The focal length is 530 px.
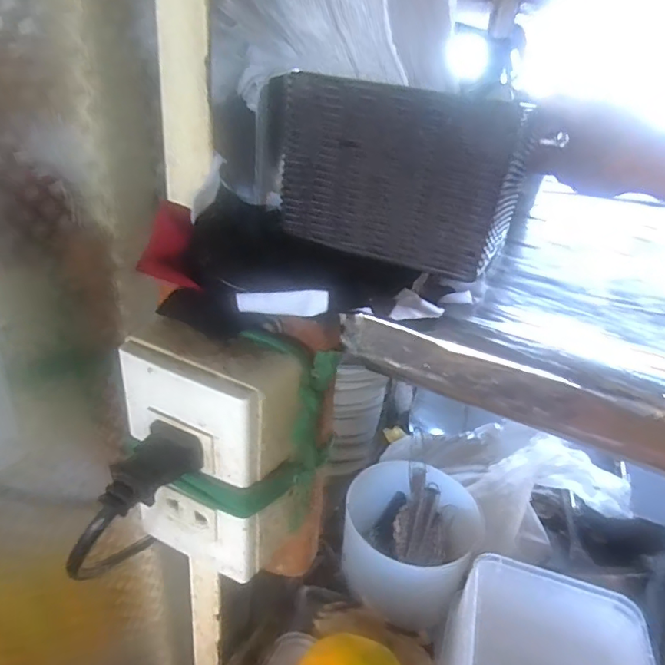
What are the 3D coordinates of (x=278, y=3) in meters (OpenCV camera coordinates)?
(-0.026, -0.158, 0.256)

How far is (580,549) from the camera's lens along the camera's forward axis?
0.711 m

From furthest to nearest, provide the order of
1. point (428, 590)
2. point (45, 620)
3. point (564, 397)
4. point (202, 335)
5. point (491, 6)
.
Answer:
point (491, 6) > point (428, 590) > point (45, 620) > point (202, 335) > point (564, 397)

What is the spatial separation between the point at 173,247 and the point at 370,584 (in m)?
0.468

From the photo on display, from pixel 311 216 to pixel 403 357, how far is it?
0.097 meters

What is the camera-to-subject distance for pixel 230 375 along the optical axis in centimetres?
22.2

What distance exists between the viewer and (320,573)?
25.61 inches

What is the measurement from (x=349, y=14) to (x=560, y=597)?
52.1cm

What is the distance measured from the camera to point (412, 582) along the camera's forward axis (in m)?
0.558

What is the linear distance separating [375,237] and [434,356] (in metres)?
0.077

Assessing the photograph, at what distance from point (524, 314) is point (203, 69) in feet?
0.619

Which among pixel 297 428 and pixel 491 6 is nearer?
pixel 297 428

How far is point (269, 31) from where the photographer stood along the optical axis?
0.874 ft

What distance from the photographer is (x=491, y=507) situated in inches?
25.13

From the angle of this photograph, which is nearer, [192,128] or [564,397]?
[564,397]

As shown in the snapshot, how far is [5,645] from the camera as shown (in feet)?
1.407

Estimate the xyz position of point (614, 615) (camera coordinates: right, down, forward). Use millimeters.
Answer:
(261, 262, 494)

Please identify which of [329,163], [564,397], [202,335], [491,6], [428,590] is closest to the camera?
[564,397]

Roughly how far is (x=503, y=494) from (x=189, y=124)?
0.566m

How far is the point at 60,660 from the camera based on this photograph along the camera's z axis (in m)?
0.462

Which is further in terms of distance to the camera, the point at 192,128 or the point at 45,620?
the point at 45,620

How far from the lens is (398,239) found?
0.890ft

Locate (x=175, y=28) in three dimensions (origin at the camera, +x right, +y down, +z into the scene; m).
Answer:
(-0.065, -0.127, 0.223)
